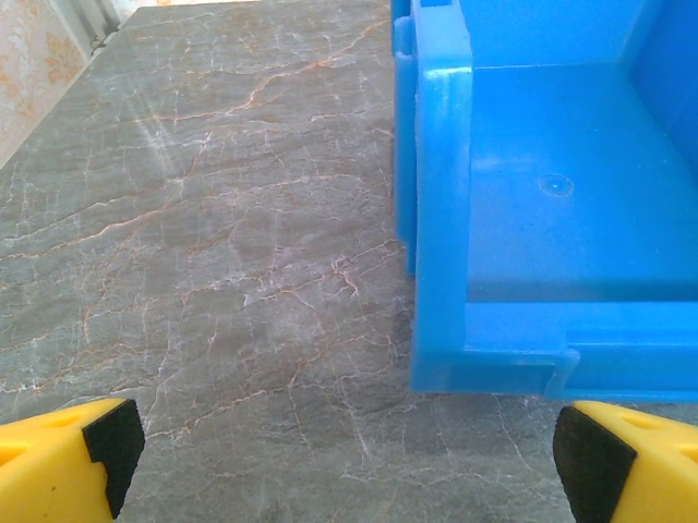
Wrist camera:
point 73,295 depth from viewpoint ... 20.0 cm.
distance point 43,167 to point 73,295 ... 11.5 cm.
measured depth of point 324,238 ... 20.8 cm.
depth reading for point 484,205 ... 20.5 cm.
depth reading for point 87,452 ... 7.6 cm.
